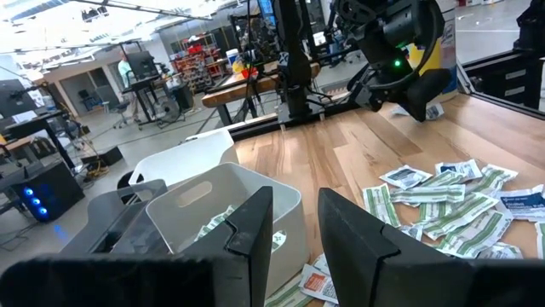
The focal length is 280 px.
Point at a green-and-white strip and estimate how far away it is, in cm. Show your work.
Pixel: (478, 203)
Edges: (454, 207), (466, 225)
Apparent size = sqrt((466 - 454)^2 + (225 - 207)^2) = 22 px
Actual size ≈ 2.3 cm
Distance from the camera = focal length * actual size / apparent size = 280 * 2.3 / 22 = 29.3 cm
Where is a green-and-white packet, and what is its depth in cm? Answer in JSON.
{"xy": [478, 235], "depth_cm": 26.0}
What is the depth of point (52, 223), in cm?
260.9
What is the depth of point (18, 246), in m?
2.36
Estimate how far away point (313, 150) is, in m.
0.55
